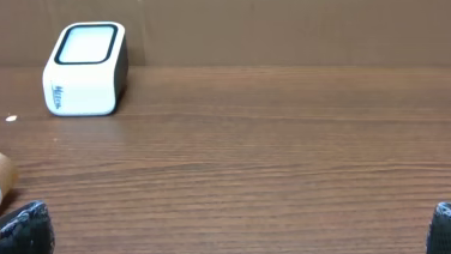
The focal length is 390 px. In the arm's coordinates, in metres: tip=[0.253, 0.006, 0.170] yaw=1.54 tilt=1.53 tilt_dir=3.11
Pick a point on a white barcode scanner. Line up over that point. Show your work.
White barcode scanner: pixel (88, 65)
Spot straight below the gripper: below the picture
Error right in the picture ≈ -0.193 m
Error up in the picture ≈ 0.382 m
Picture right, in the arm's axes = (cos(yaw), sin(yaw)) = (cos(1.54), sin(1.54)) = (0.031, 1.000)
Picture up, in the arm's axes = (-sin(yaw), cos(yaw)) = (-1.000, 0.031)
Move = error right × picture right + error up × picture up = -0.193 × (0.031, 1.000) + 0.382 × (-1.000, 0.031) = (-0.388, -0.181) m
Target = tip + move = (0.253, 0.006) + (-0.388, -0.181) = (-0.135, -0.175) m
Distance to move = √((-0.388)² + (-0.181)²) = 0.428 m
Lined up already (within 0.02 m)? 0.428 ≥ 0.02, so no
